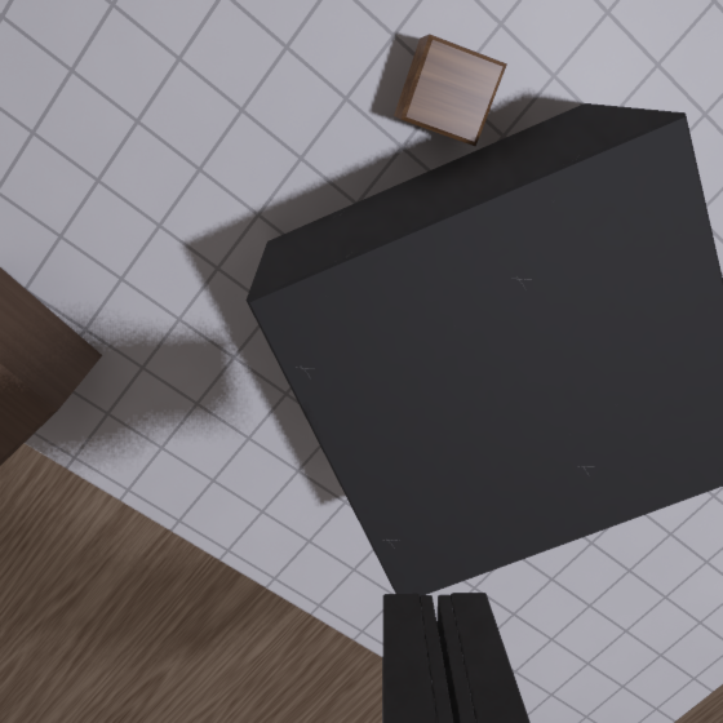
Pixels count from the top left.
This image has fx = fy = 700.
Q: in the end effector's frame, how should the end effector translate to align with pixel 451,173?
19 millimeters right, 68 millimeters up.
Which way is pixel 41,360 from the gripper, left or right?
Left.
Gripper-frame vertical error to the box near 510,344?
27 millimeters up.
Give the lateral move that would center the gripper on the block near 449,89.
17 millimeters right.
